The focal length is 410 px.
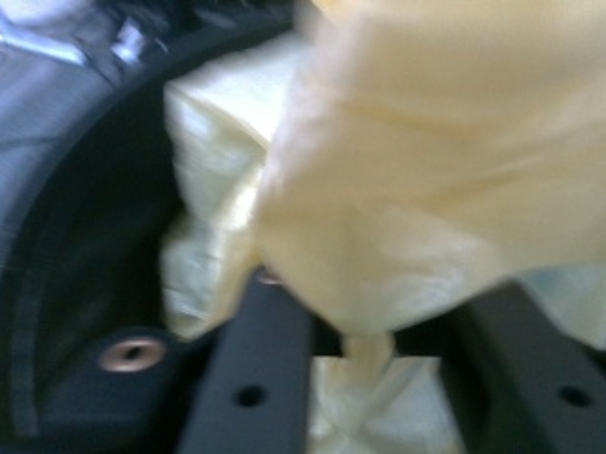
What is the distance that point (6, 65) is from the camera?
1688 millimetres

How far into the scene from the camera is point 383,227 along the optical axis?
0.243ft

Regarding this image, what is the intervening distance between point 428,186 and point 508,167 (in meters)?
0.01

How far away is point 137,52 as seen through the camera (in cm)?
164.0

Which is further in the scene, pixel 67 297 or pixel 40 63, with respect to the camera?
pixel 40 63

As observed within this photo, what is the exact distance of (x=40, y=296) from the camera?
139mm

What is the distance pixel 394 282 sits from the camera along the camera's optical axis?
0.240 feet

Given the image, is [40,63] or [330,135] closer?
[330,135]

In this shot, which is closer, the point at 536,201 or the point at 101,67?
the point at 536,201

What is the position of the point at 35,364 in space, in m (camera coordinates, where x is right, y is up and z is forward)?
(-0.078, -0.040, 0.125)

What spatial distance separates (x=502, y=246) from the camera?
2.95 inches

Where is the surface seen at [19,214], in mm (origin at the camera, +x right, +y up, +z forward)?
(-94, 4, 144)

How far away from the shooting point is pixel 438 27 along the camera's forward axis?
7.4 cm

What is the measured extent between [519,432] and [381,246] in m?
0.04

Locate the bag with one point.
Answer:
(360,349)

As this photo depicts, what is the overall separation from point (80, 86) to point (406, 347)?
6.015ft

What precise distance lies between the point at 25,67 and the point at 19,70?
0.088 feet

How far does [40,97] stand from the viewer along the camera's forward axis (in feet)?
5.18
